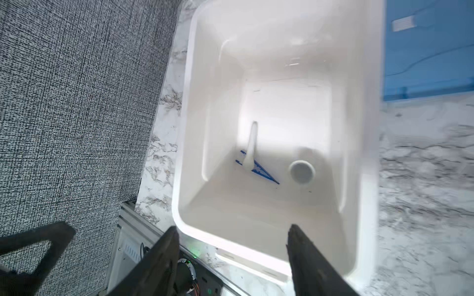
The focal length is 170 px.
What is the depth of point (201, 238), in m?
0.222
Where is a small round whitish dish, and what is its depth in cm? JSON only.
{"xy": [302, 171], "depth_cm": 32.9}
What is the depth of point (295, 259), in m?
0.084
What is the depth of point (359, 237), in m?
0.148
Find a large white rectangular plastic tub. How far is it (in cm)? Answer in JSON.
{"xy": [213, 107], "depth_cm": 29.7}
